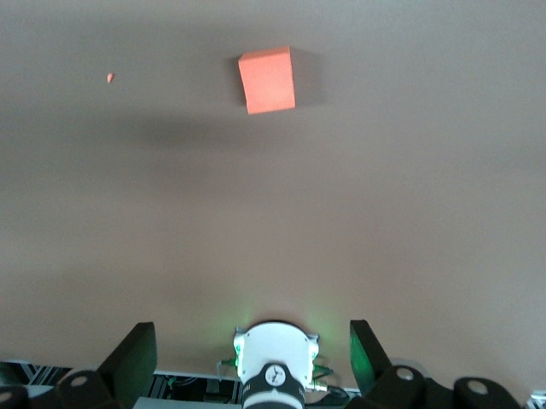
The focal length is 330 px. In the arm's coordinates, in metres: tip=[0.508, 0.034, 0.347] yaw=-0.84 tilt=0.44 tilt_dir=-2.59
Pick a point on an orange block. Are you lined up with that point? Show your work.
Orange block: at (266, 70)
Where the gripper would land: (284, 115)
Error right in the picture ≈ -0.018 m
Error up in the picture ≈ 0.071 m
Picture right, in the arm's axes = (cos(yaw), sin(yaw)) = (cos(-0.84), sin(-0.84)) = (0.667, -0.745)
Picture up, in the arm's axes = (-sin(yaw), cos(yaw)) = (0.745, 0.667)
Move = error right × picture right + error up × picture up = -0.018 × (0.667, -0.745) + 0.071 × (0.745, 0.667) = (0.041, 0.061) m
Target = tip + move = (0.508, 0.034) + (0.041, 0.061) = (0.549, 0.095) m
Length of the move = √(0.041² + 0.061²) = 0.073 m
Lined up (within 0.02 m)? 0.073 ≥ 0.02, so no
